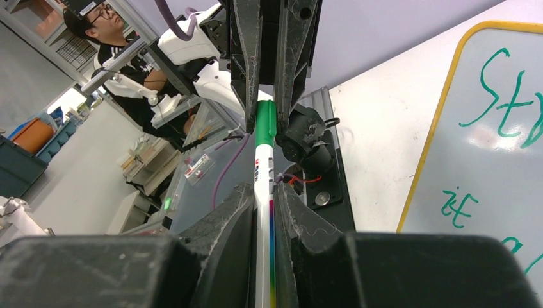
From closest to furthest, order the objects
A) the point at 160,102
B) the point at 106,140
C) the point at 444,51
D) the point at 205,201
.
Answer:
the point at 444,51 < the point at 205,201 < the point at 160,102 < the point at 106,140

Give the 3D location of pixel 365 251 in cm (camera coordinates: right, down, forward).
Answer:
(1.1, 1.1, 3.1)

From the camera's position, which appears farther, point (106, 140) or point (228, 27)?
point (106, 140)

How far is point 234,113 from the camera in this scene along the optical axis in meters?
0.852

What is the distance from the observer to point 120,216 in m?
2.377

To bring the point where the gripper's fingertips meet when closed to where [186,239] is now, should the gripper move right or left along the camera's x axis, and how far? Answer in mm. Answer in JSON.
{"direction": "left", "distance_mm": 19}

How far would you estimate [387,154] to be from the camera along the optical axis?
1.655 feet

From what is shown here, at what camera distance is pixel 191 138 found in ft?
3.619

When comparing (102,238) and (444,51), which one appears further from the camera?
(444,51)

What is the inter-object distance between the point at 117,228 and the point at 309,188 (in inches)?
87.85

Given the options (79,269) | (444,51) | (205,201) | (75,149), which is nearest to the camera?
(79,269)

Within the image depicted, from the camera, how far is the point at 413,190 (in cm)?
32.9

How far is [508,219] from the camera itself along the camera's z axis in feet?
0.745

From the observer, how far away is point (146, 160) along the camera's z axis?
2507 millimetres

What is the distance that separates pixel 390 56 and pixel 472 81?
1.663 ft

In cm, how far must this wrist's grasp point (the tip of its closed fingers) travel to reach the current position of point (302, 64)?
11.1

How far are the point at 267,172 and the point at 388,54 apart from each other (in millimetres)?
683

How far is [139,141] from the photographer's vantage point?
8.750 ft

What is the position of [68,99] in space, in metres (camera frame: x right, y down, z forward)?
(-1.874, -0.501, 2.558)

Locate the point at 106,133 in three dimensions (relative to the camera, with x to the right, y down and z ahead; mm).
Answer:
(-1565, -197, 2651)

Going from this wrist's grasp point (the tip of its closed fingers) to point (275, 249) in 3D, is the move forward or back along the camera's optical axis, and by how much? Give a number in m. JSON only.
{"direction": "back", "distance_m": 0.043}

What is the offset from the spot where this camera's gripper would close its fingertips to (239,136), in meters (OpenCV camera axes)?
(-0.087, -0.069, 0.695)

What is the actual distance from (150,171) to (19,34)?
5.135 ft

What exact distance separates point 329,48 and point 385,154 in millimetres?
335

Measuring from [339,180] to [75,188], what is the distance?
2436mm

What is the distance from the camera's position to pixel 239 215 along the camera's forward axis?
0.304ft

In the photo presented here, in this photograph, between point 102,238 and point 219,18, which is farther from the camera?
point 219,18
